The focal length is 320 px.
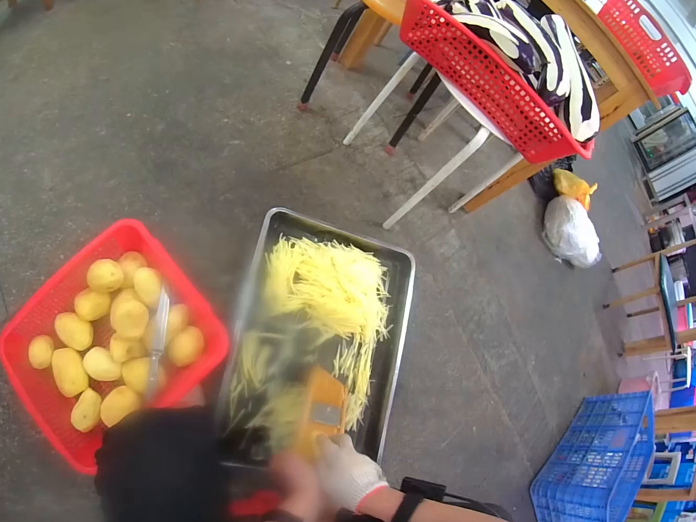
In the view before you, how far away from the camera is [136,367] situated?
0.468m

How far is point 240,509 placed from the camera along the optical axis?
455 millimetres

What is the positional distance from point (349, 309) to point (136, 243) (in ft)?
1.525

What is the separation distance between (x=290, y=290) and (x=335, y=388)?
0.742 ft

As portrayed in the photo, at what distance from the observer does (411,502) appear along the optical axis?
0.356 meters

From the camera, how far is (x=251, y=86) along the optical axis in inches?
31.05

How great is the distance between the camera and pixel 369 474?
1.269ft

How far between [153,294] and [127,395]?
0.193 meters

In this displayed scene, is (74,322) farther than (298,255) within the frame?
No

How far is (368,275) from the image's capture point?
743 mm

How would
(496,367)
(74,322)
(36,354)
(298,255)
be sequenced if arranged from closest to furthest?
1. (36,354)
2. (74,322)
3. (298,255)
4. (496,367)

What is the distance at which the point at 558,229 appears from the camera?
1.078 m

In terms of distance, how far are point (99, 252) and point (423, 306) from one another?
757mm

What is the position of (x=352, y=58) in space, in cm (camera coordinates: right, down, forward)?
(2.6, -68.9, 94.4)

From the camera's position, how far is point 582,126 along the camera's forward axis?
1.203ft

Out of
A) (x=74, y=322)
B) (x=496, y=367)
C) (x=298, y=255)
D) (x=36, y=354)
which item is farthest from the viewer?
(x=496, y=367)

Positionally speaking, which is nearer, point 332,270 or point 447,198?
point 332,270

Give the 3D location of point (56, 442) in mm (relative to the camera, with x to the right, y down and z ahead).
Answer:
(-430, 268, 270)

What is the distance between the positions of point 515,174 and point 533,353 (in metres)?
0.606

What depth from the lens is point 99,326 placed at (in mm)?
462

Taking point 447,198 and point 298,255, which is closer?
point 298,255

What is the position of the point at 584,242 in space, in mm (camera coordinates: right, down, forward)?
(978, -82, 1067)

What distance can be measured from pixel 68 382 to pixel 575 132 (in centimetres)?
91.9
